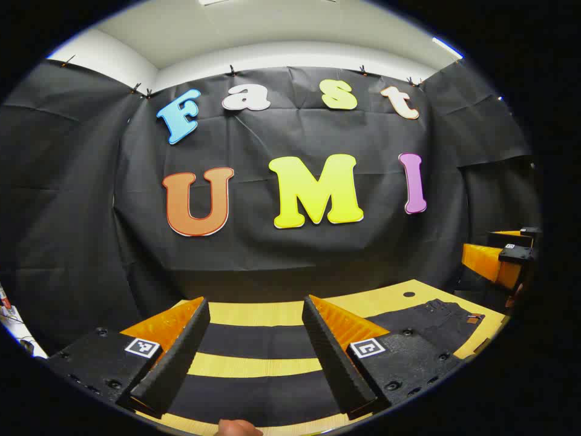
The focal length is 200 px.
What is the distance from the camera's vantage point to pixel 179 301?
0.70 meters

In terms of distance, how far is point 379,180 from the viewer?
0.73 metres

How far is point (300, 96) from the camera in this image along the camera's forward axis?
0.77 meters

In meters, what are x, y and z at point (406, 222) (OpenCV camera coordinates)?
(0.502, 0.019, 0.728)

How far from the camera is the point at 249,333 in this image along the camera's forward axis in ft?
1.48

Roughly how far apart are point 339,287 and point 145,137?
1.23m

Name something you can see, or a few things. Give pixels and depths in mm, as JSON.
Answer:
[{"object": "dark jeans", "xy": [257, 342], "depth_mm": 405}, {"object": "yellow table", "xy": [254, 312], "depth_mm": 609}]

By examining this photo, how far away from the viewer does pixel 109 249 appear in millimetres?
558

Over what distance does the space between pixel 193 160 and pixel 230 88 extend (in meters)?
0.52

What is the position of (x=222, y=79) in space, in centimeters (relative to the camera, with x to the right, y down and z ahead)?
(-34.3, -91.3, 78.5)

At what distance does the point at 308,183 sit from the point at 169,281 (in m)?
0.74

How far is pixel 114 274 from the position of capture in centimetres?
54.6

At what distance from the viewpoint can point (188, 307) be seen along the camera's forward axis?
112mm

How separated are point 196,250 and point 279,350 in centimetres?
51.2

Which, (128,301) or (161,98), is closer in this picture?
(128,301)

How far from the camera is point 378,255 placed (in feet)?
2.40
